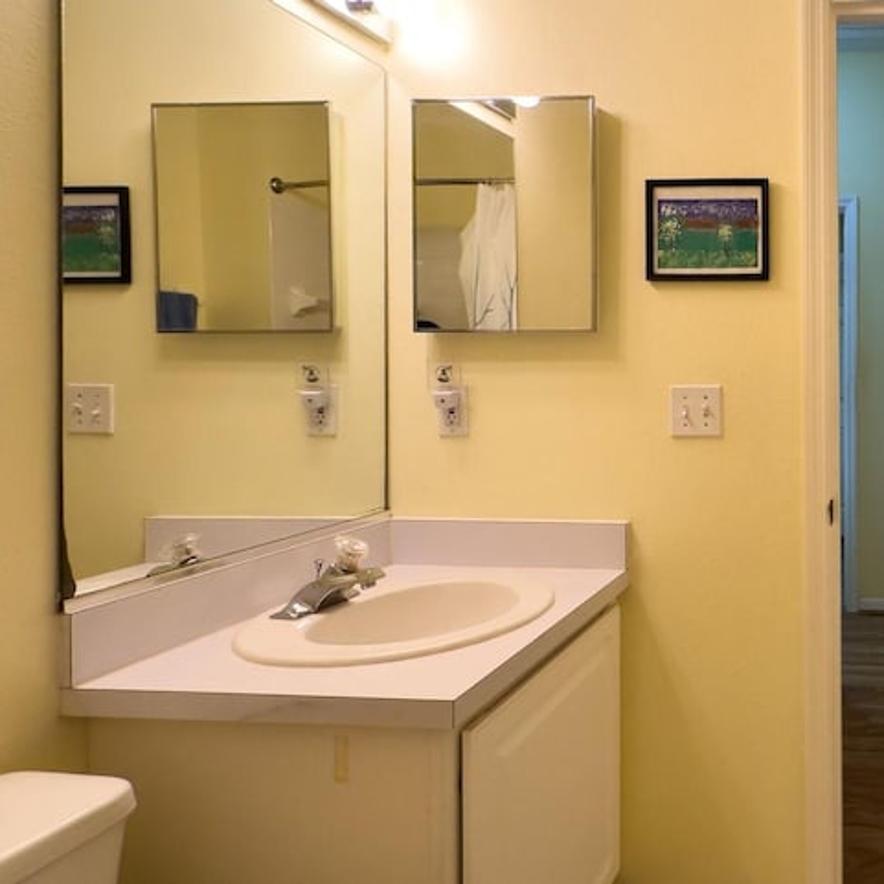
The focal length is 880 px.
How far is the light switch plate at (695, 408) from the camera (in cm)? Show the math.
Edges: (695, 384), (695, 437)
Physical size ≈ 11.3 cm
Apparent size = 437 − 384 = 53 px
Distance = focal length × physical size / apparent size = 880 × 11.3 / 53 = 187.6 cm
